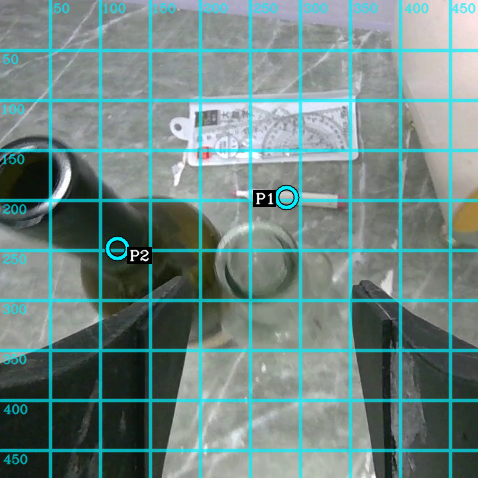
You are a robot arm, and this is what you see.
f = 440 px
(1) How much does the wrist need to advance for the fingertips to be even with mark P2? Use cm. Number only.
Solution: 2
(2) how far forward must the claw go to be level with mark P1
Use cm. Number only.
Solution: 22
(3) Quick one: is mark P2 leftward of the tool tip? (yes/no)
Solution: yes
